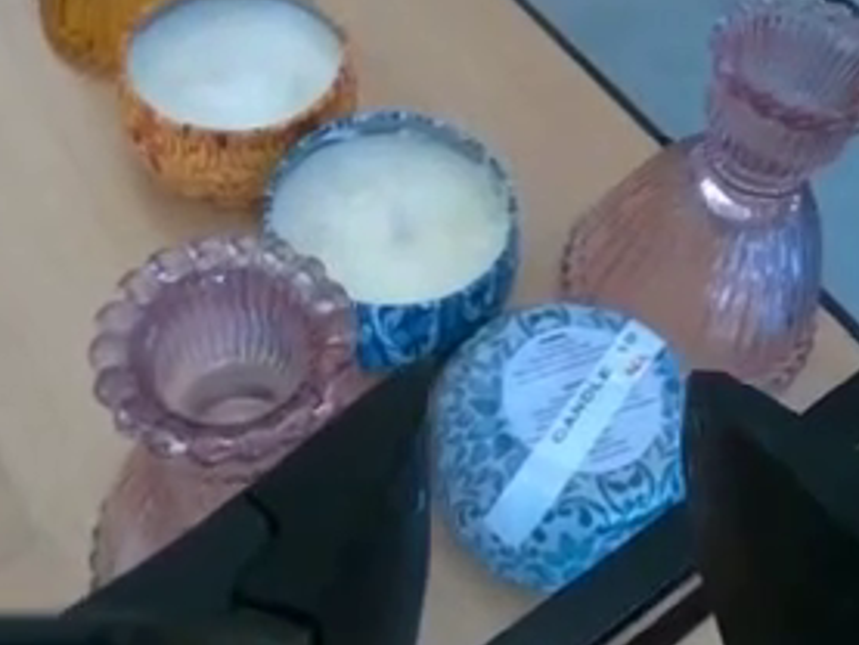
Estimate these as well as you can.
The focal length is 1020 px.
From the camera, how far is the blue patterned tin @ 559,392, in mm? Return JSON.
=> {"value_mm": 211}
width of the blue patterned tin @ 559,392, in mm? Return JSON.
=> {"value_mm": 59}
